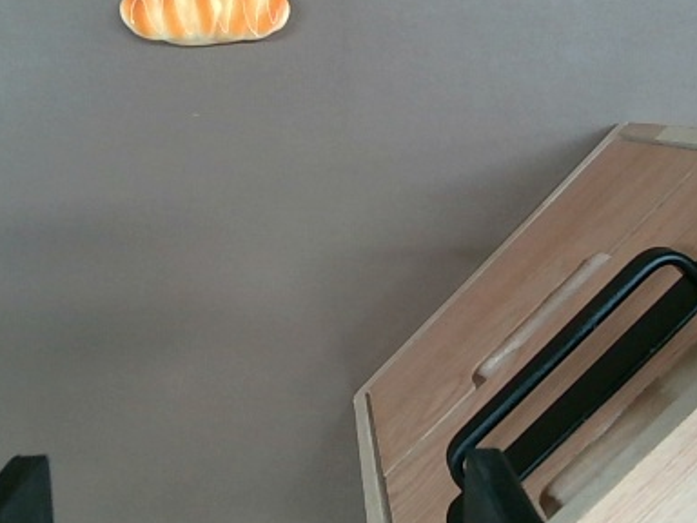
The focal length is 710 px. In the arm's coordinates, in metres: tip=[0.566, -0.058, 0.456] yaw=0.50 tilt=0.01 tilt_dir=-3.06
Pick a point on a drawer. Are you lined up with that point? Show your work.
Drawer: pixel (520, 340)
Going straight down, the gripper lands at: (295, 183)
Error right in the image ≈ 0.142 m
Error up in the image ≈ -0.076 m
Image right, in the arm's axes = (cos(yaw), sin(yaw)) = (cos(0.50), sin(0.50)) = (0.878, 0.479)
Image up, in the arm's axes = (-sin(yaw), cos(yaw)) = (-0.479, 0.878)
Move = error right × image right + error up × image up = 0.142 × (0.878, 0.479) + (-0.076) × (-0.479, 0.878) = (0.161, 0.001) m
New position = tip + move = (0.566, -0.058) + (0.161, 0.001) = (0.727, -0.057) m
Distance to move = √(0.161² + 0.001²) = 0.161 m
Lined up (within 0.02 m)? 0.161 ≥ 0.02, so no
